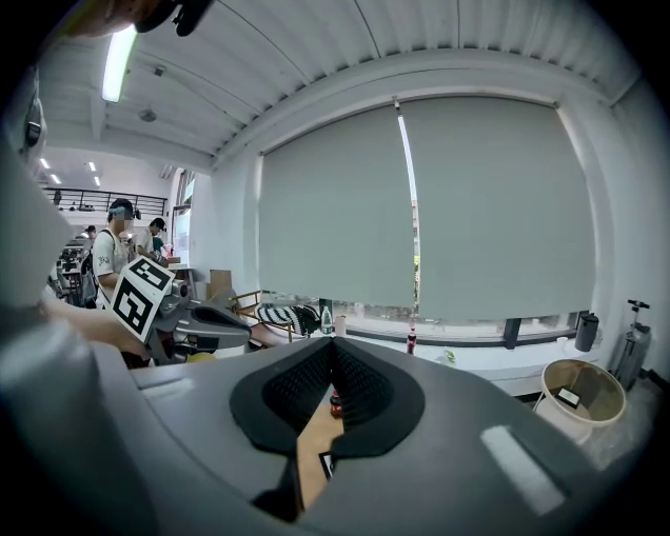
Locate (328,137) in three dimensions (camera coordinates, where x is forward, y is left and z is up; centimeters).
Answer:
(130.2, 6.9, 129.2)

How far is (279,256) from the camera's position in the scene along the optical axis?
5.547ft

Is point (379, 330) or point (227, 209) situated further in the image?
point (227, 209)

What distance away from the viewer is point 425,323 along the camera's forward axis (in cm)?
127.3

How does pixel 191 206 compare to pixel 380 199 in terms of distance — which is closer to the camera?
pixel 380 199

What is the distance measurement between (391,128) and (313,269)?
1443 mm

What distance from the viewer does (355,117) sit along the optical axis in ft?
3.788

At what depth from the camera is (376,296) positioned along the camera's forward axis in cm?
124.0

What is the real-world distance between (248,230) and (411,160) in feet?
5.993

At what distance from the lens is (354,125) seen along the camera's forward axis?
46.12 inches

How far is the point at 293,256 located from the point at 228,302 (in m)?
1.131

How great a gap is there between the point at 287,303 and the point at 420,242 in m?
1.111

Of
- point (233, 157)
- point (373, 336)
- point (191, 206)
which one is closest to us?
point (373, 336)

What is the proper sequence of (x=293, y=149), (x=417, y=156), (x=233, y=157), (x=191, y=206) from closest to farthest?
(x=417, y=156), (x=293, y=149), (x=233, y=157), (x=191, y=206)

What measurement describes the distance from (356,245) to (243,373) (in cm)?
126.2

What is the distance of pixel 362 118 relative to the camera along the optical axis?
3.694 ft

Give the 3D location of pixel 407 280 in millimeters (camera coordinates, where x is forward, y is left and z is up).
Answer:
(1123, -537, -96)

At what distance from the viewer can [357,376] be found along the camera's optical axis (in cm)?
8.0

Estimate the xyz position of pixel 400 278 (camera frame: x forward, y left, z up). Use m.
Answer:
(1.144, -0.495, -0.081)

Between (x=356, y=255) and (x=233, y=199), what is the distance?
5.767ft

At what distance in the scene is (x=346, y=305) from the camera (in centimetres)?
166.9

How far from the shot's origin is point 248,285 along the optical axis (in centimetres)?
177.6

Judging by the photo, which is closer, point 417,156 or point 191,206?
point 417,156
